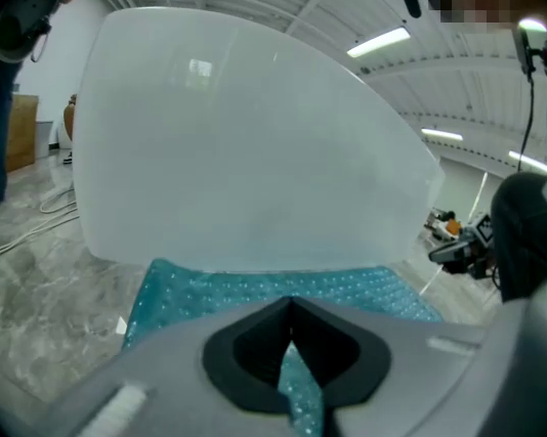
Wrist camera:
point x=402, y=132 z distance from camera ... 36.6 cm.
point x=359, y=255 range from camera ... 53.4 cm.
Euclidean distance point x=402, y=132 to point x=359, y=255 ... 46.2 cm.
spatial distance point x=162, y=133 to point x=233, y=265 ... 33.4 cm.
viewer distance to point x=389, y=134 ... 35.8 cm.
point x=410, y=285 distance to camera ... 51.0 cm.
